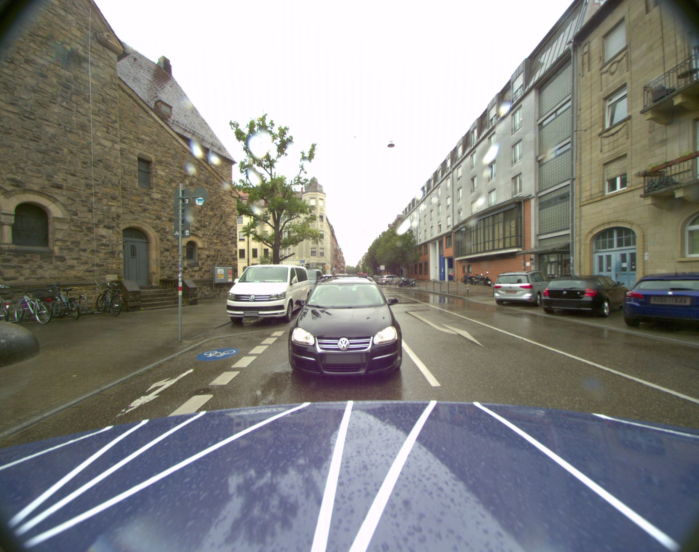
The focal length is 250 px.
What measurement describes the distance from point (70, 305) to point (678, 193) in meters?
22.0

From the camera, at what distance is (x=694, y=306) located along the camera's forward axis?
18.5ft

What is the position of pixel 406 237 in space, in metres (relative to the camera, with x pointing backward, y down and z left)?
(-45.63, -7.69, -10.40)

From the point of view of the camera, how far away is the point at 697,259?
988cm

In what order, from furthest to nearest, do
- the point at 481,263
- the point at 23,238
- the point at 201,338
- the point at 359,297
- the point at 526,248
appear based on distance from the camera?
the point at 481,263 > the point at 526,248 > the point at 23,238 > the point at 201,338 > the point at 359,297

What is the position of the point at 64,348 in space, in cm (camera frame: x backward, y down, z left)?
(-545, 155, 636)

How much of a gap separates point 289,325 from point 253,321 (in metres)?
1.05

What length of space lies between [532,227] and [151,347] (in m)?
23.7

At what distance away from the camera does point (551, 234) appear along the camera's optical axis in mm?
17645

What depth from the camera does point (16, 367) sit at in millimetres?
4272

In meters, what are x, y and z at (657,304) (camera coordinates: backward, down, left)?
(-5.95, 0.62, -7.43)

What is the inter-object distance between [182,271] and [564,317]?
17647mm

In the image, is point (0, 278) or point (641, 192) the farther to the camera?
point (641, 192)

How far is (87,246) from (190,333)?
634 centimetres

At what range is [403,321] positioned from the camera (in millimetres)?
8781

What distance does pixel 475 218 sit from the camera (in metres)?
25.4

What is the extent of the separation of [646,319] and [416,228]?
48.7m

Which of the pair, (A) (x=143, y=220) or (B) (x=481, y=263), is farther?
(B) (x=481, y=263)

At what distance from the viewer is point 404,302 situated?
15363mm

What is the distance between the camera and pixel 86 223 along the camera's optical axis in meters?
9.12

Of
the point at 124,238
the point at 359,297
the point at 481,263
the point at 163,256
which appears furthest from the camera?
the point at 481,263

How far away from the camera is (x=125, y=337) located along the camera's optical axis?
6407mm

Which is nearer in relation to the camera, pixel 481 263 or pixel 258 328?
pixel 258 328
